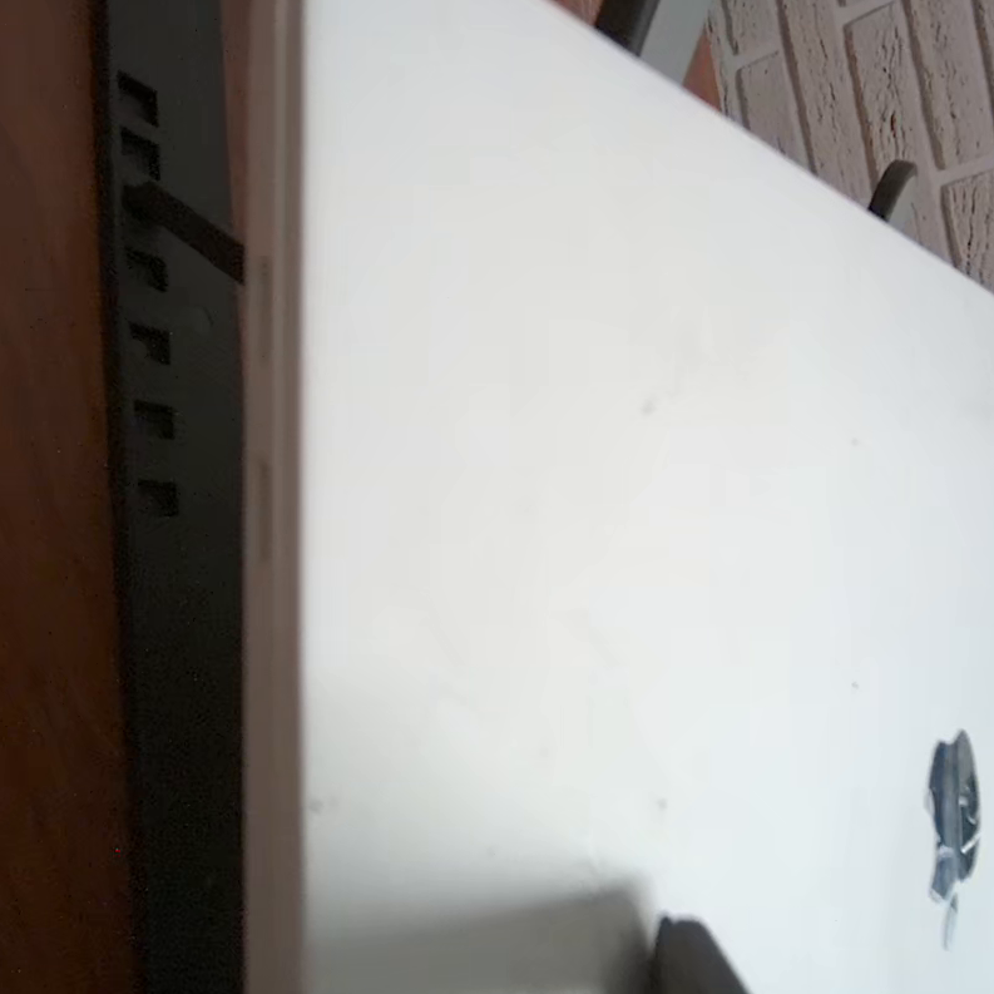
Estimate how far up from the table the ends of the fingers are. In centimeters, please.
7.8 centimeters
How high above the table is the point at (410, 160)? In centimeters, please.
9.9 centimeters
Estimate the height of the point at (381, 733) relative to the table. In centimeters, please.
9.1 centimeters
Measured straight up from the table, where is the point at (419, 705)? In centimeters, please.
9.2 centimeters
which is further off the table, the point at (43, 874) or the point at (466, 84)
the point at (466, 84)
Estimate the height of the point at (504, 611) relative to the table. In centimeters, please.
9.6 centimeters
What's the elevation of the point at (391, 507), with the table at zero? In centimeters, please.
9.5 centimeters
